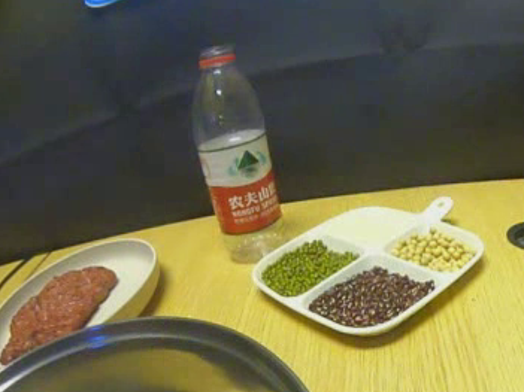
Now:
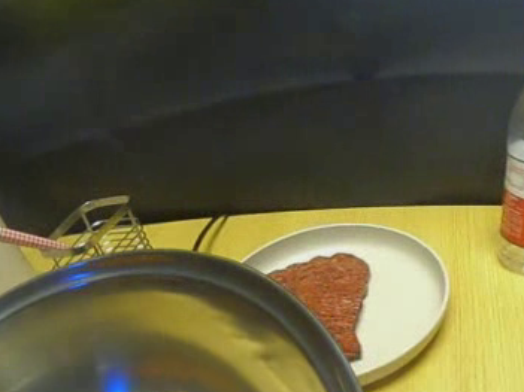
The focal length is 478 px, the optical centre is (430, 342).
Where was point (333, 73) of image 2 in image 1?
[102, 111]
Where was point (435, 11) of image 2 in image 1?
[168, 38]
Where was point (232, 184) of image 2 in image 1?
[52, 221]
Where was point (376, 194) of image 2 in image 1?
[159, 213]
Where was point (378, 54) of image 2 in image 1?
[131, 86]
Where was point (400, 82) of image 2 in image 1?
[153, 107]
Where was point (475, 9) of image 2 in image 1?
[199, 27]
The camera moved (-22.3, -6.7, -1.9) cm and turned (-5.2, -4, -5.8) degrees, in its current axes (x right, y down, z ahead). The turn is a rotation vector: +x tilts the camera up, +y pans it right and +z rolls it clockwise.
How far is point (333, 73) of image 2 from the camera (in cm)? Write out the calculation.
In image 1: (102, 111)
Lens distortion: too large to triangulate
Depth by eye ≈ 41.3 cm
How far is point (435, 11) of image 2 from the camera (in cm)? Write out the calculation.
In image 1: (168, 38)
Lens distortion: too large to triangulate
Depth by eye ≈ 35.7 cm
